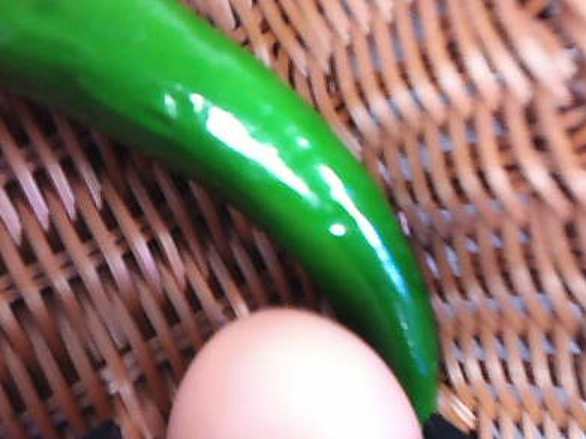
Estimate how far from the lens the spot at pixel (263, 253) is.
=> Approximately 5.5 in
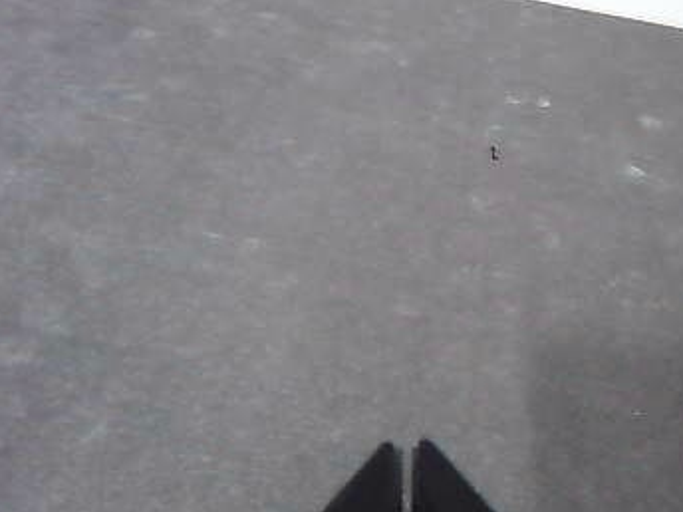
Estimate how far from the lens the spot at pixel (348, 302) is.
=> Approximately 14.1 in
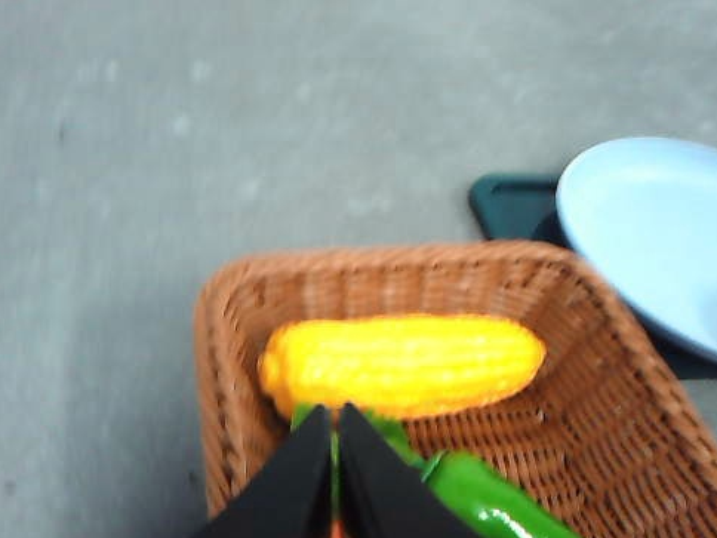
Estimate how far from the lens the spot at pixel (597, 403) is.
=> Approximately 12.5 in
